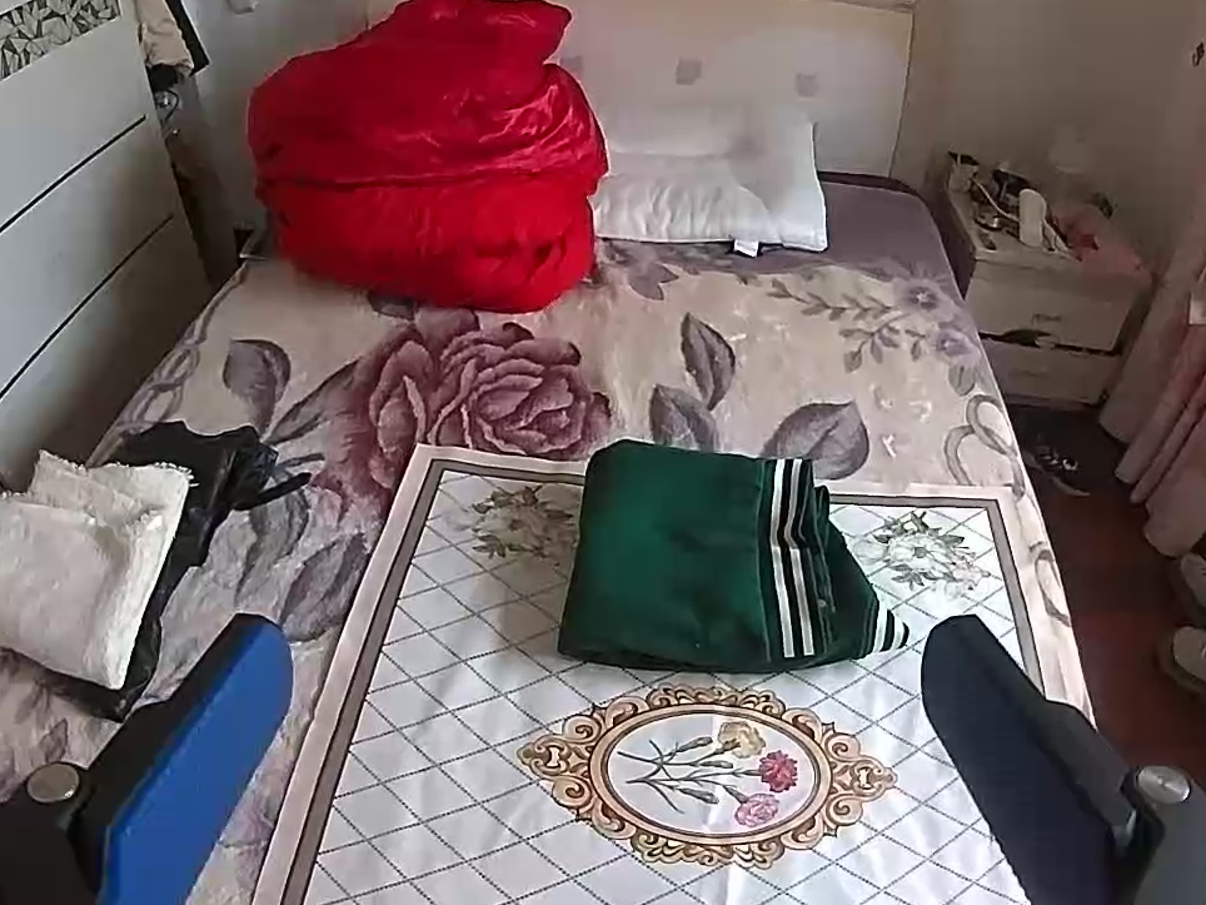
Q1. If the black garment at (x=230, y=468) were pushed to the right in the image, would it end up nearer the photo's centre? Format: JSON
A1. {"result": "yes"}

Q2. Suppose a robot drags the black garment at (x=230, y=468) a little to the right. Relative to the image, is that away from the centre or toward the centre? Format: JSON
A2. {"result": "toward the centre"}

